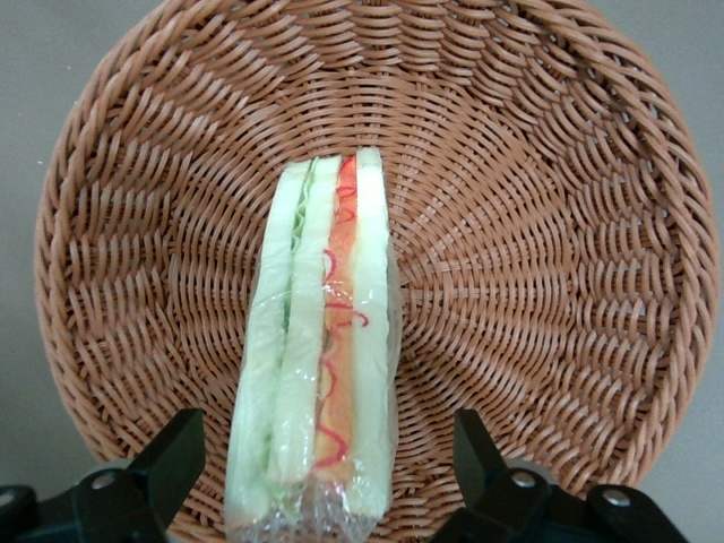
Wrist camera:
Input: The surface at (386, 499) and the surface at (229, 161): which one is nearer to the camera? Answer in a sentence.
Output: Of the surface at (386, 499) and the surface at (229, 161), the lower depth value goes to the surface at (386, 499).
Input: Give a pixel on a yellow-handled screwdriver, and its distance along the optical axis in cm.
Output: I'd need a view that shows the yellow-handled screwdriver, and this one doesn't.
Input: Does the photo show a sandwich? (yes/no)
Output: yes
